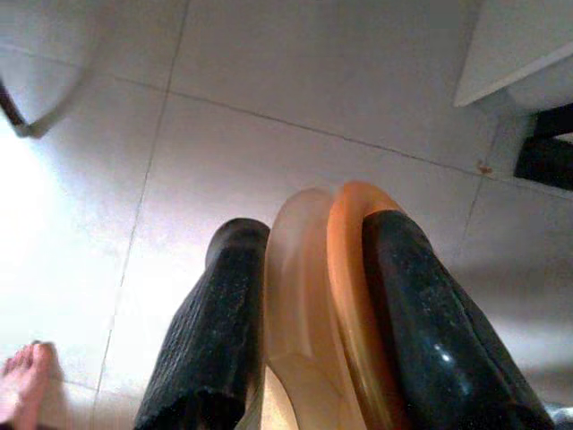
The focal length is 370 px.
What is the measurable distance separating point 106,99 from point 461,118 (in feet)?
2.051

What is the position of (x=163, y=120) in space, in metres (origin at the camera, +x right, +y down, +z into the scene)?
(-0.218, -0.161, 0.642)

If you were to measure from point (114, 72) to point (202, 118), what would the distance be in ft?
0.572

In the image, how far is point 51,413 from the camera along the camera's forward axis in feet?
2.230

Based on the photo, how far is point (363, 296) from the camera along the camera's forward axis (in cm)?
7.1

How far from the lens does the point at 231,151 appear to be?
0.643 m

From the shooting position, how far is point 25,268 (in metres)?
0.663

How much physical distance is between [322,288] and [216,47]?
0.647 metres

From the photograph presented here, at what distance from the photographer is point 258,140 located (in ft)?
2.105

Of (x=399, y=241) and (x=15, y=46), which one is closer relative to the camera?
(x=399, y=241)

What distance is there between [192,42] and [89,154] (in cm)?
26.9

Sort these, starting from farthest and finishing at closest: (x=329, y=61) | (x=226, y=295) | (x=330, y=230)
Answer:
(x=329, y=61)
(x=330, y=230)
(x=226, y=295)

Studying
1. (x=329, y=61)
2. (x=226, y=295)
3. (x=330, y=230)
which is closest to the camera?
(x=226, y=295)

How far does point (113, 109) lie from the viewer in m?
0.640

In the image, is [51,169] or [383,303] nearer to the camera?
[383,303]

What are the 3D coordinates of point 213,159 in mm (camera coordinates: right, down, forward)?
(-130, -92, 645)

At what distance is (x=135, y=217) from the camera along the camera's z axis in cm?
65.4

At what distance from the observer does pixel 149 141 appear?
644 millimetres

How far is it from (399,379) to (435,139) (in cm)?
64.5

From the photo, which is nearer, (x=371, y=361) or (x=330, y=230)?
(x=371, y=361)

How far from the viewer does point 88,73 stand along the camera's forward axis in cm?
63.5

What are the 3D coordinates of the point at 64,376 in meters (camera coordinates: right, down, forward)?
(-0.415, 0.308, 0.676)
